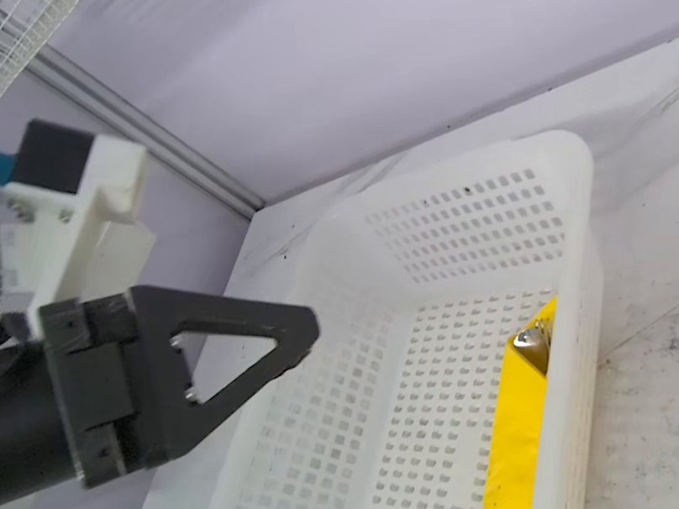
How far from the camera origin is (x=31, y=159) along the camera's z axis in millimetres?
274

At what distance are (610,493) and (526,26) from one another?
0.392 metres

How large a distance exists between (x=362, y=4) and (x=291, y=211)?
0.307 m

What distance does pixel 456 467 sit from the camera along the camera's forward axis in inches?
15.82

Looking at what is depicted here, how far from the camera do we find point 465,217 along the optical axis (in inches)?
16.23

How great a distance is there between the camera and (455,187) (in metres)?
0.399

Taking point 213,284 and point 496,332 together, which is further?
point 213,284

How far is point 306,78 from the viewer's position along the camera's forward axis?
2.209 feet

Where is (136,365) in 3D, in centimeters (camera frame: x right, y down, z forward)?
(-7.5, 4.1, 24.7)

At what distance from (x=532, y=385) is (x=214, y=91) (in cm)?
54.6

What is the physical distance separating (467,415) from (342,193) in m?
0.366

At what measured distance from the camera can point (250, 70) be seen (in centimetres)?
69.6

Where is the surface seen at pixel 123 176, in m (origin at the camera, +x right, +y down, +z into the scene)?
(-0.090, -0.032, 0.282)

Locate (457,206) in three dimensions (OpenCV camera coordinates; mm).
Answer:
(89, -33, 410)

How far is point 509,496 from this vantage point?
12.95 inches

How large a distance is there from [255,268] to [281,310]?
526mm

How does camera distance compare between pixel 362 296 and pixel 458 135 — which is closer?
pixel 362 296

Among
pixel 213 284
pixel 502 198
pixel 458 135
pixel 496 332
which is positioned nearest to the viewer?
pixel 502 198

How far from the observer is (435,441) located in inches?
16.86

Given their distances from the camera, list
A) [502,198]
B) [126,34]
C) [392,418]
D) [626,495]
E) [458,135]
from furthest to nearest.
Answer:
[126,34] → [458,135] → [392,418] → [502,198] → [626,495]

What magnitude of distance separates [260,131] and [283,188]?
0.111 meters

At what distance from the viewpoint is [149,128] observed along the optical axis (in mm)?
840

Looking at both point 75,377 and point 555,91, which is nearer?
point 75,377
